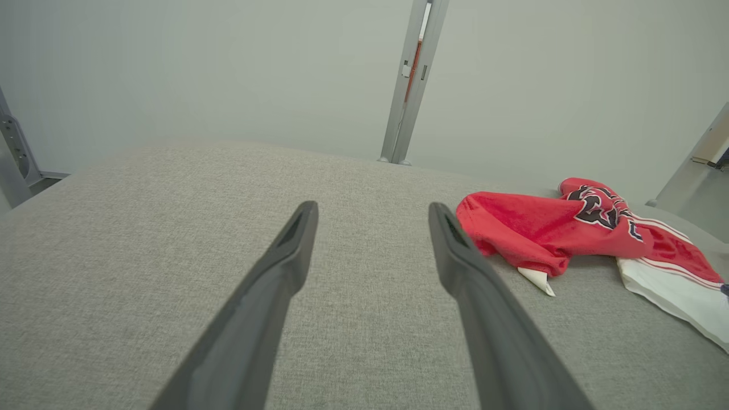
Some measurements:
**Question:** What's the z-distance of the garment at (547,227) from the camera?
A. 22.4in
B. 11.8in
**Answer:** B

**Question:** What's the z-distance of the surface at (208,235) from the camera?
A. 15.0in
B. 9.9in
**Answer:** B

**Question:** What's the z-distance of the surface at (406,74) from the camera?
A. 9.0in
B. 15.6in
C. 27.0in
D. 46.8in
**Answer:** C

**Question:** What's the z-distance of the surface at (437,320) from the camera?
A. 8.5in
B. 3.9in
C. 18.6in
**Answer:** A

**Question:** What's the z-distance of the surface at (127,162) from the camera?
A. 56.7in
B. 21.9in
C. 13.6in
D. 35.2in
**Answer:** C

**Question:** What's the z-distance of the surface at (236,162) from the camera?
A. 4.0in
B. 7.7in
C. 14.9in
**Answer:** C

